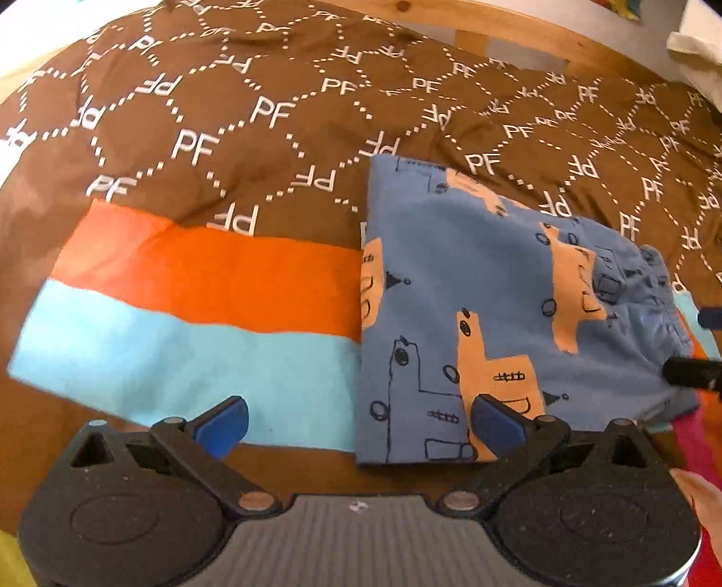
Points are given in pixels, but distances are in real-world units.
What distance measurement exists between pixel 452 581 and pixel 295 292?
0.580 ft

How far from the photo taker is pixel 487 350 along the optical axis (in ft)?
0.559

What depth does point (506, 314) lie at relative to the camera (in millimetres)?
180

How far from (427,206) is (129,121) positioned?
232 mm

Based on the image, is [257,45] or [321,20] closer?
[257,45]

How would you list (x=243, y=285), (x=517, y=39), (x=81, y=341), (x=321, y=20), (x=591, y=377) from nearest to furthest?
(x=81, y=341)
(x=591, y=377)
(x=243, y=285)
(x=321, y=20)
(x=517, y=39)

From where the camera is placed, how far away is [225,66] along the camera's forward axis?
0.815 ft

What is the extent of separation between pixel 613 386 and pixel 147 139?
0.351 meters

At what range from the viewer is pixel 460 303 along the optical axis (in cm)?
18.1

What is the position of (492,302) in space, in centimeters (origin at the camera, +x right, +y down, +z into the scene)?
(7.2, 0.4, 18.2)

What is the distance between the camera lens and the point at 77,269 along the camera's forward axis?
0.150 meters

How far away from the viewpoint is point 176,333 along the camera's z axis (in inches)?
6.47

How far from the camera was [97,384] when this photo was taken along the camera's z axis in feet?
0.408

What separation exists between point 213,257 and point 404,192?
4.94 inches

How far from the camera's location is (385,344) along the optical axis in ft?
0.545

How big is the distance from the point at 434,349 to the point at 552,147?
0.856 ft

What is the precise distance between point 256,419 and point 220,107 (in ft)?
0.784

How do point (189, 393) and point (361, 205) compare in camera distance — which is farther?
point (361, 205)

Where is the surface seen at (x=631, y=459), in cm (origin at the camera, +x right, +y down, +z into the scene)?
(7.3, 4.3, 6.4)

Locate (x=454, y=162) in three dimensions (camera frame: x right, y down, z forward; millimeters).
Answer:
(85, -121, 297)

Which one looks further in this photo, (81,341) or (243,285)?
(243,285)

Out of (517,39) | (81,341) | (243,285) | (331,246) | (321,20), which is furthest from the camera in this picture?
(517,39)

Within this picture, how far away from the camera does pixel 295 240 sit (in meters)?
0.229
